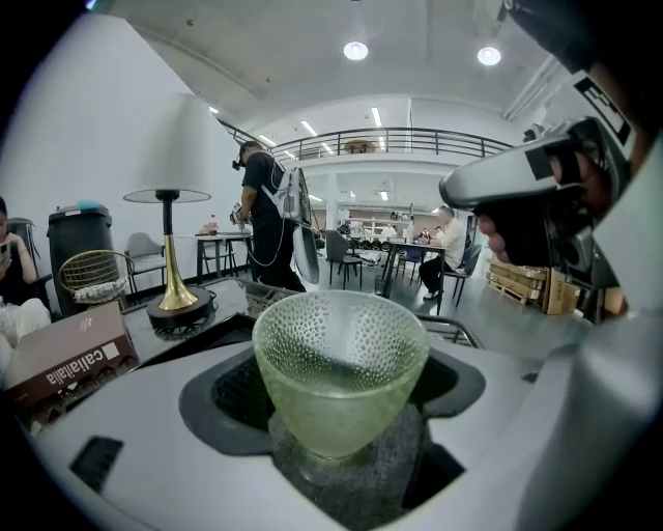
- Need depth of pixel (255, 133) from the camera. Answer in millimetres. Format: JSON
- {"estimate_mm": 5215}
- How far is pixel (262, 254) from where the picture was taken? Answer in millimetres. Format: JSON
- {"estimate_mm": 1024}
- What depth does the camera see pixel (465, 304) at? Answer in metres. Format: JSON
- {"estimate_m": 1.720}
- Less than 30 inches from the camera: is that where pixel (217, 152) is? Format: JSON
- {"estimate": false}
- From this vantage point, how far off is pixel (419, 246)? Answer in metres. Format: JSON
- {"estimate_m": 1.422}
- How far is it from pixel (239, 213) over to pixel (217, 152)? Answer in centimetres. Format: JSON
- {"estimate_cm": 189.4}
